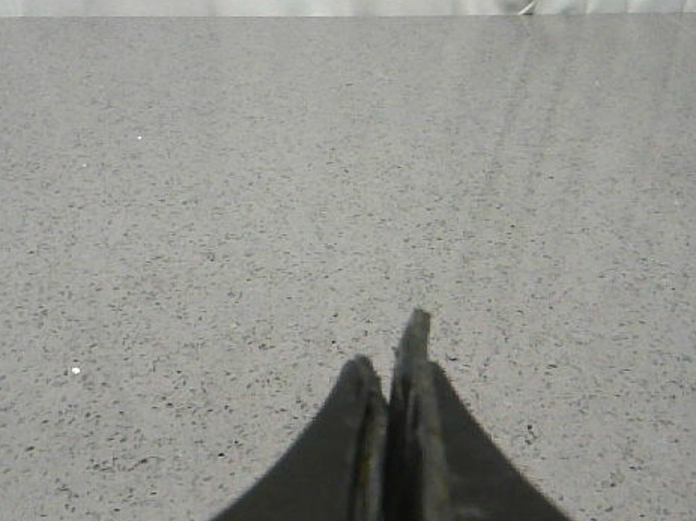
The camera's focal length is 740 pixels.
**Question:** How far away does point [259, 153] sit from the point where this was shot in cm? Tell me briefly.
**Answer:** Measured from the camera, point [259, 153] is 52 cm away.

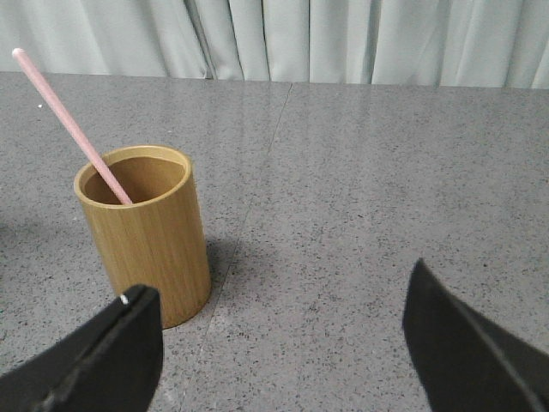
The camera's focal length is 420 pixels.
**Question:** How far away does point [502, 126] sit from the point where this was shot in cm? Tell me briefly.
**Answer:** Measured from the camera, point [502, 126] is 60 cm away.

